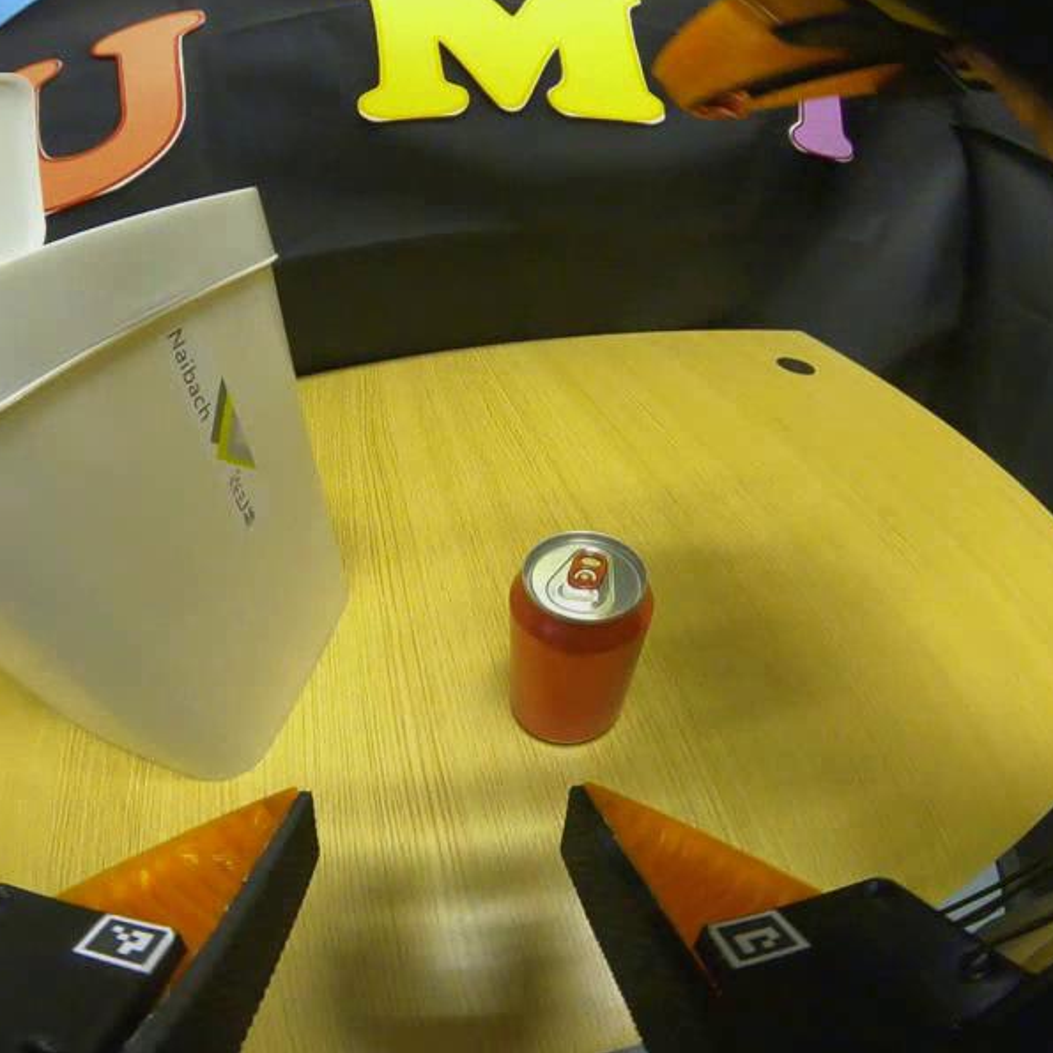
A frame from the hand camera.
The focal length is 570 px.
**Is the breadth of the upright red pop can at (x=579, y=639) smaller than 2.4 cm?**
nope

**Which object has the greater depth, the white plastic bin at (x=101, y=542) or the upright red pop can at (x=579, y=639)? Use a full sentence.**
Of the pair the white plastic bin at (x=101, y=542) and the upright red pop can at (x=579, y=639), the one farther out is the upright red pop can.

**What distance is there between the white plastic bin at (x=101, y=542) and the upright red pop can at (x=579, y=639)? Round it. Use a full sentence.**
The estimated distance from the upright red pop can at (x=579, y=639) to the white plastic bin at (x=101, y=542) is 18 cm.

